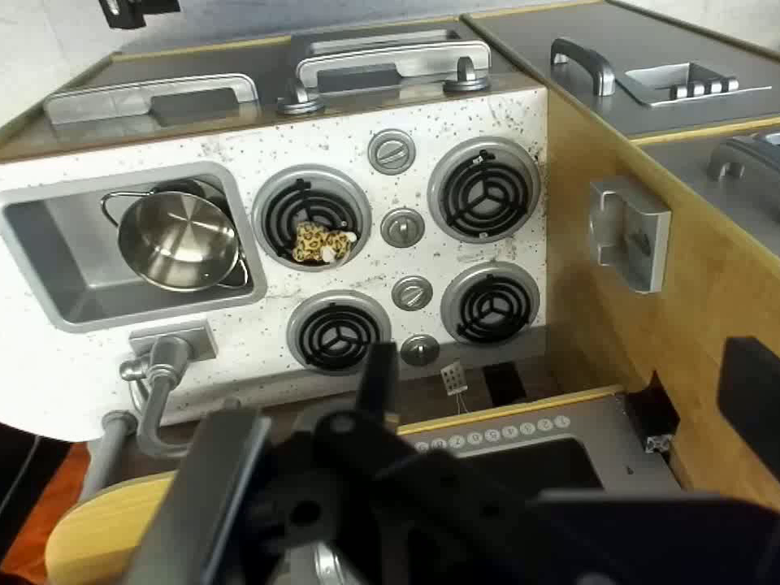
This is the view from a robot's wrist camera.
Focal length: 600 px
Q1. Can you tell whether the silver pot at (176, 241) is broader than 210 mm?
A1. no

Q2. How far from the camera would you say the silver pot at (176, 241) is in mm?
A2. 685

